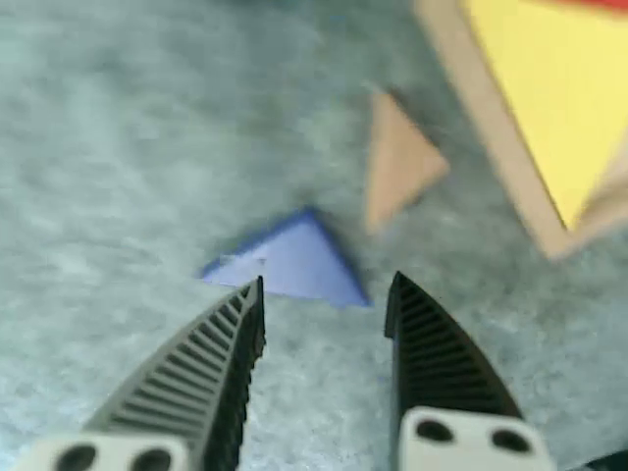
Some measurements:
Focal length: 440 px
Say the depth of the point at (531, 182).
About 15.9 centimetres.
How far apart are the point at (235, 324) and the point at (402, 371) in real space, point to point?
roughly 4.1 centimetres
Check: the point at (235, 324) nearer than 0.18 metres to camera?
yep
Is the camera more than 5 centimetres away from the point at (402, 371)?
yep
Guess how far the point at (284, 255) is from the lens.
The depth is 16.2 centimetres.
